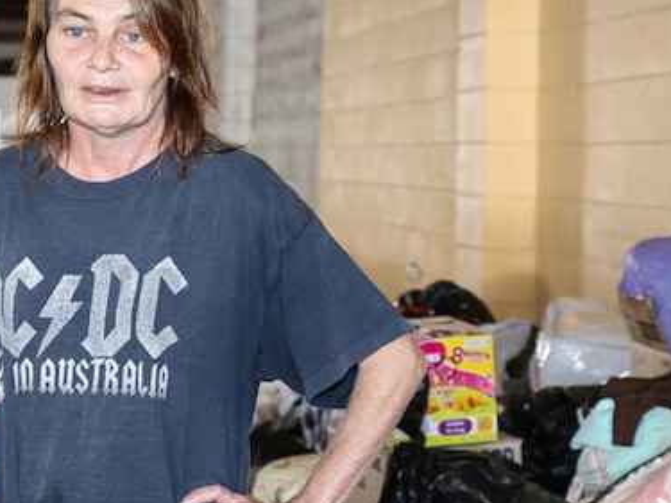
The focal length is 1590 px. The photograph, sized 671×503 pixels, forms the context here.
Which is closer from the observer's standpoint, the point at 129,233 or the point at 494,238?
the point at 129,233

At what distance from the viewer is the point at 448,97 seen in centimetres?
753

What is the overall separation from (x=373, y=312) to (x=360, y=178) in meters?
7.49

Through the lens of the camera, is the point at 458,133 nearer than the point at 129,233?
No

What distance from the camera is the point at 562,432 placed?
408 centimetres

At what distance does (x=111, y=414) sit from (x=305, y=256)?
0.92 ft

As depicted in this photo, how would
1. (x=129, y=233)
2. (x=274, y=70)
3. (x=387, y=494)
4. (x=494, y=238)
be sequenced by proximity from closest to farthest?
(x=129, y=233) < (x=387, y=494) < (x=494, y=238) < (x=274, y=70)

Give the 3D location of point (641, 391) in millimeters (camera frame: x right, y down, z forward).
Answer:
(702, 320, 3646)

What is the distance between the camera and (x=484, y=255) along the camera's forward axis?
674cm

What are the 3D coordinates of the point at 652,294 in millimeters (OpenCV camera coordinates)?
(834, 114, 4201)

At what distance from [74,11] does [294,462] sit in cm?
280

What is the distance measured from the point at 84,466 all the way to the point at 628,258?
9.45 ft

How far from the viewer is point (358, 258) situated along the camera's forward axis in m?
9.31

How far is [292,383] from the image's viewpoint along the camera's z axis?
72.6 inches

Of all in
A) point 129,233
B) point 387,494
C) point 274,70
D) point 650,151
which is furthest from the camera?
point 274,70

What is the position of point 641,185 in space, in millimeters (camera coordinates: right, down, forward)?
(1076, -232, 5635)

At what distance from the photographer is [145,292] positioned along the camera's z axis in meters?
1.73

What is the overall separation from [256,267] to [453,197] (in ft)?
18.6

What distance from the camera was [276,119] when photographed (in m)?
12.0

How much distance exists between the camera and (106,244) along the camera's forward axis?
5.75 ft

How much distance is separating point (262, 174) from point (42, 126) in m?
0.28

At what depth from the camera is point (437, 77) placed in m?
7.72

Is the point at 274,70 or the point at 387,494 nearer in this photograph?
the point at 387,494
